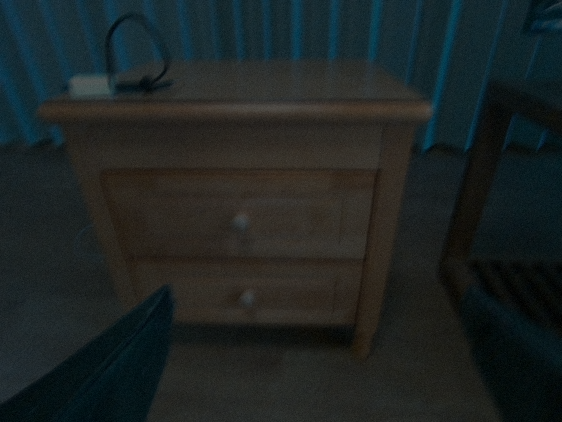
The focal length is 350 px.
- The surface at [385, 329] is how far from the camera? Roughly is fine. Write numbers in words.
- Seventy-four centimetres
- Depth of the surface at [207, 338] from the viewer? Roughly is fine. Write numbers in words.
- Seventy-two centimetres
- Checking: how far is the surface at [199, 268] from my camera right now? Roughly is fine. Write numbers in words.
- Fifty-five centimetres
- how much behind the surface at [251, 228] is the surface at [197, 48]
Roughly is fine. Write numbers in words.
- Ninety-two centimetres
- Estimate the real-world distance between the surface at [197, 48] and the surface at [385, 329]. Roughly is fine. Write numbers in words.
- One hundred twenty-nine centimetres
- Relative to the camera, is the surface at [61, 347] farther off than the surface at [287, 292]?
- Yes
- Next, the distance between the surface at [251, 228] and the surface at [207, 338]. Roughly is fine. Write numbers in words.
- Thirty-four centimetres
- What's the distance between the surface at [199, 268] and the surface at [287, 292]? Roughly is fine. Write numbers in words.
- Fifteen centimetres
